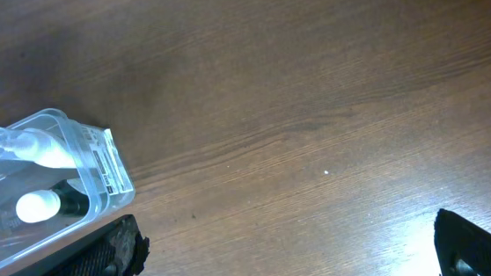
The approach-axis offset between the TCP and the white cap is 15.0 centimeters.
Relative to the jaws, the side-to-side position of the white cap is 23.7 centimeters left.
